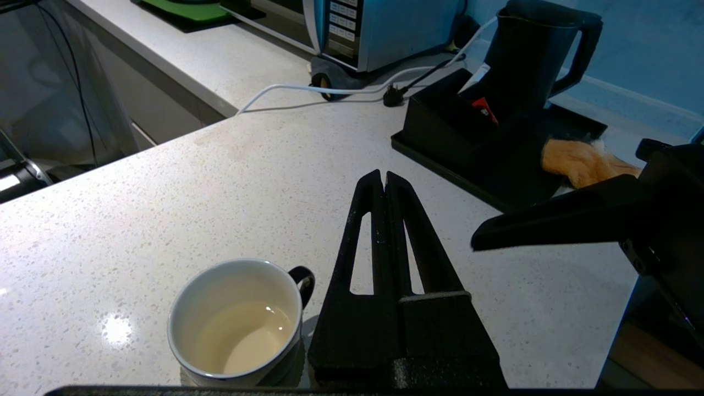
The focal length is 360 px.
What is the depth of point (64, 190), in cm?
44.3
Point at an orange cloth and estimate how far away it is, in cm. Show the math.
Position in the image: (577, 163)
Edges: (541, 162), (637, 167)
Span in pixels = √((637 − 541)² + (167 − 162)²) = 96 px
Physical span ≈ 14.9 cm
Depth = focal length × physical span ÷ span in pixels = 360 × 14.9 ÷ 96 = 55.9 cm
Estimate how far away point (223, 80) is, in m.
0.690
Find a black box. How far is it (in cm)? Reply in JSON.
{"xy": [445, 121], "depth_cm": 49.4}
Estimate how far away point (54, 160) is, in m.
1.496
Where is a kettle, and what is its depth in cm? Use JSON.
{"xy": [527, 50], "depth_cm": 55.9}
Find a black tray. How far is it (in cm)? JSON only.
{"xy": [494, 182], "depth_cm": 52.8}
